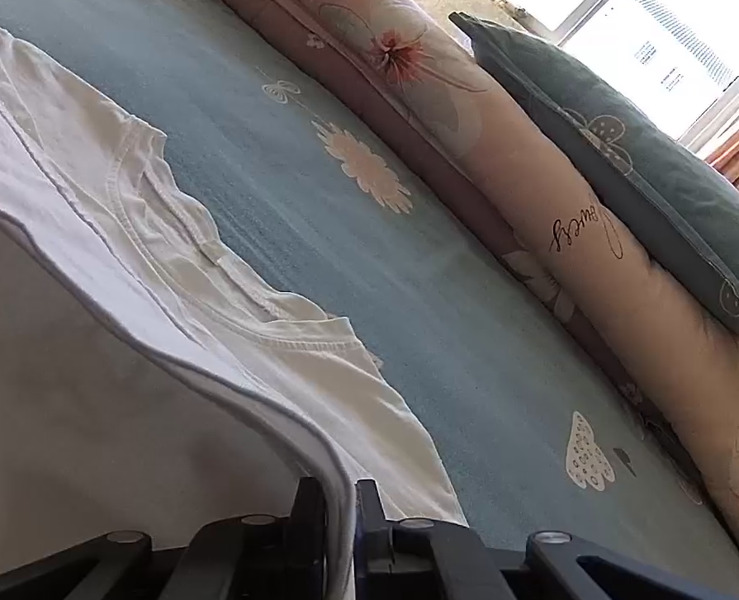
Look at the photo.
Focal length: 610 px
Where along the depth axis is the spot at pixel (62, 578), counting from the camera (centimetres)?
7.4 cm
The spot at pixel (243, 252) or the spot at pixel (563, 281), which one's closer?
the spot at pixel (243, 252)
Give the 3D distance separating the spot at pixel (457, 73) and the spot at pixel (243, 252). (in centimetres)
53.9 cm
camera to the spot at pixel (731, 228) distance pls
(in centimetres)
76.9 cm
Work out how far the spot at pixel (403, 112) is from the camera's viewpoint. (in centimetres)
82.2 cm
